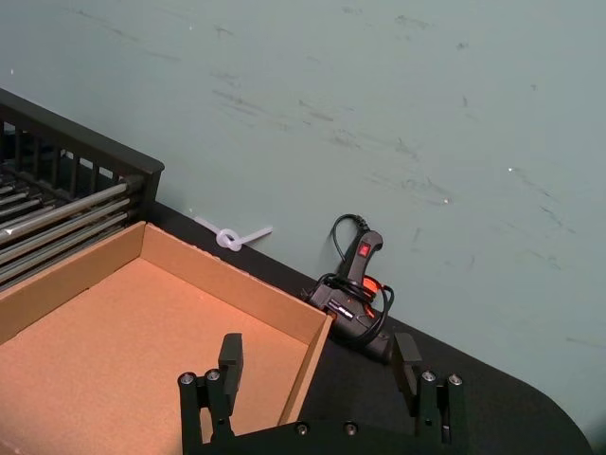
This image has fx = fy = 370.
**What is the distance between the camera and the surface at [121, 164] (centimeters)? Tell me briefly.**
About 34.0 centimeters from the camera.

**The surface at [205, 309] from the brown box near [237, 276], distance (centimeters)? Tell me briefly.**
Roughly 4.1 centimeters in a straight line.

**Could you estimate how far the surface at [249, 30] is from the camera (centimeters)? Tell me briefly.**
36.3 centimeters.

**How long would a straight line from the surface at [383, 395] to the surface at [129, 257] be (centimeters)? Answer in a sentence.**
The distance is about 26.2 centimeters.

**Find the depth of the brown box near [237, 276]. Answer in centimeters. Answer in a sentence.**
It's about 34.0 centimeters away.

